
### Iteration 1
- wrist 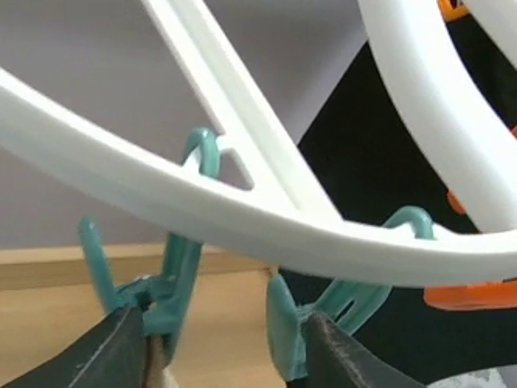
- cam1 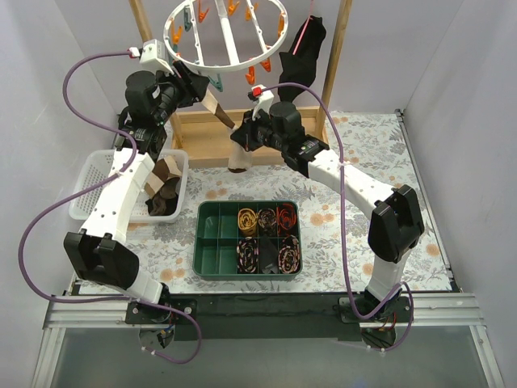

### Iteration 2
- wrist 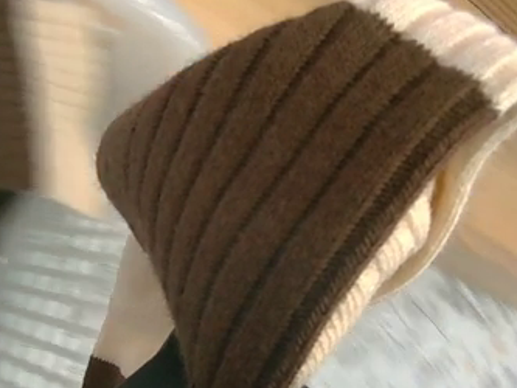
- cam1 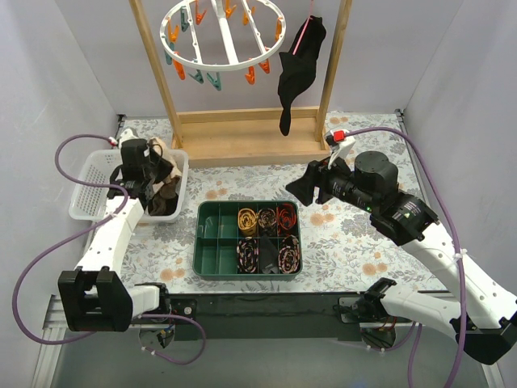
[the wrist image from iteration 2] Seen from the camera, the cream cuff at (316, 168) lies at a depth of 7 cm.
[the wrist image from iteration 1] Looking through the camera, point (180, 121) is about 58 cm away.
